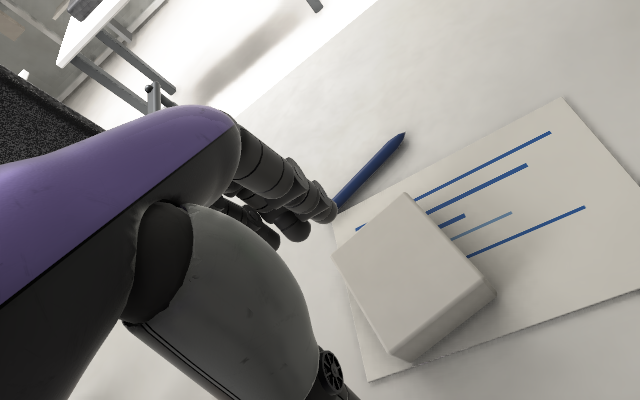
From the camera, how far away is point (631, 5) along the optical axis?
44.6 cm

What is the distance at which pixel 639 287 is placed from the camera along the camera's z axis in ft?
1.07

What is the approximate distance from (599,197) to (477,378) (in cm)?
19.8

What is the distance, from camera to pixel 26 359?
0.264ft

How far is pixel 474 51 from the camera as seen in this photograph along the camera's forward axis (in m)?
0.54

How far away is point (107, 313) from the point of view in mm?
102

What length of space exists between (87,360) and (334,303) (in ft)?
1.31

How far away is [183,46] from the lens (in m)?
3.26

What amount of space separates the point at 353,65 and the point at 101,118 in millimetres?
3534

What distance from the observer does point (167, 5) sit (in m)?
4.03

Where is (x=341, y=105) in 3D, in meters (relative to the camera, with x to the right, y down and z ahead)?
(0.034, -0.149, 0.644)

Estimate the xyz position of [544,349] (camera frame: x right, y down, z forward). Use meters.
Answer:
(0.190, 0.126, 0.345)

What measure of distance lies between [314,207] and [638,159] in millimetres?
304

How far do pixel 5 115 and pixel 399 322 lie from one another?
42.15 inches

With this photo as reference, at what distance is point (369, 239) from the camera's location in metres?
0.43

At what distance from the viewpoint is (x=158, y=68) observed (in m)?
3.35

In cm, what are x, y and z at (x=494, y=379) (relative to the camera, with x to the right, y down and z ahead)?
(15.2, 15.6, 35.5)

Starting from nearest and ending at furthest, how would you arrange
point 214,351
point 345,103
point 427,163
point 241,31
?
point 214,351 < point 427,163 < point 345,103 < point 241,31

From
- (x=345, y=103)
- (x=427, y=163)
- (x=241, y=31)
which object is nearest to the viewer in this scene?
(x=427, y=163)

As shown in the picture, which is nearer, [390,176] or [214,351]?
[214,351]

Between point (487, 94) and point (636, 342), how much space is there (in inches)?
11.95

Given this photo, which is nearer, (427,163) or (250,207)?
(250,207)
